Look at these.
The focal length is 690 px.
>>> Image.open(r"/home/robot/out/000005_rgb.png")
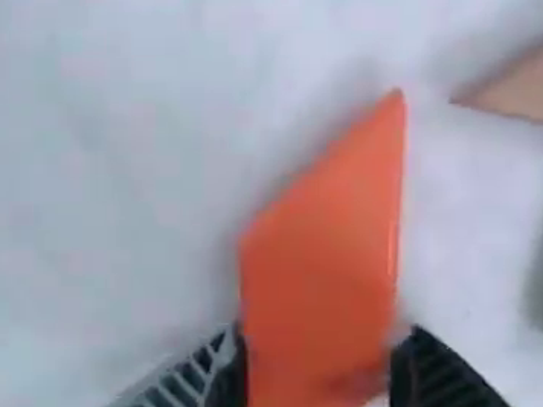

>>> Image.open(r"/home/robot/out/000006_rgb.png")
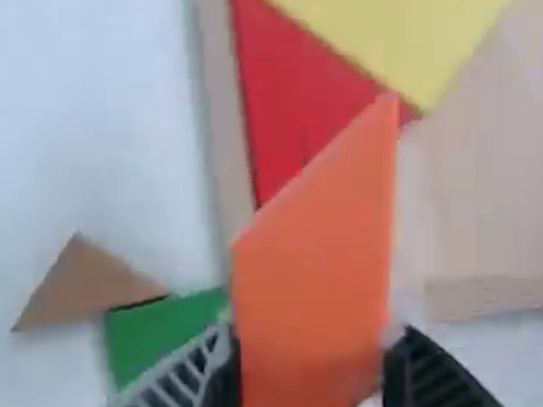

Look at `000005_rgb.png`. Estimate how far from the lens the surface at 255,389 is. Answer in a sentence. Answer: It's 4.5 in away.
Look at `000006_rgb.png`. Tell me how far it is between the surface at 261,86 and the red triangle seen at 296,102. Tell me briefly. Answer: roughly 0.5 in
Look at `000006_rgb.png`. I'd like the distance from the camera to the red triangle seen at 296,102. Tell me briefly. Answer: 8.0 in.
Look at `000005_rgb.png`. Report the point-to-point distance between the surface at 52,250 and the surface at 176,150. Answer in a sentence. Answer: The distance is about 1.1 in.
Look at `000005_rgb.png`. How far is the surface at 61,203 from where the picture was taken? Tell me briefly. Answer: Close to 4.5 in.
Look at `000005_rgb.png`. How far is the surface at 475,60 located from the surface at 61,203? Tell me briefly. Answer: Best guess: 2.7 in.
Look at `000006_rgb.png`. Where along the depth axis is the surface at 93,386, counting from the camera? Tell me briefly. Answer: Roughly 8.3 in.
